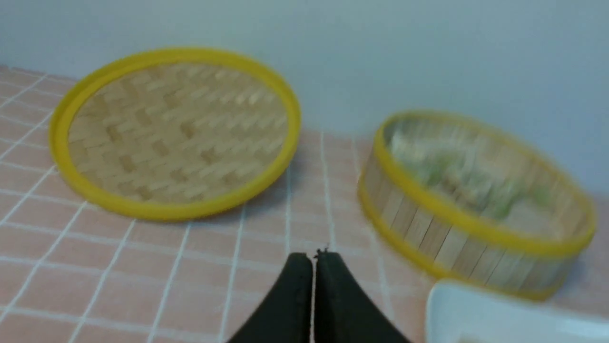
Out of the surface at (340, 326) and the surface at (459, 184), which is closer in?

The surface at (340, 326)

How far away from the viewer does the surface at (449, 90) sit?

61.9 cm

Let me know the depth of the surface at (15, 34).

55.6 cm

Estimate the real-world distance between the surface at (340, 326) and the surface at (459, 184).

47.2 cm

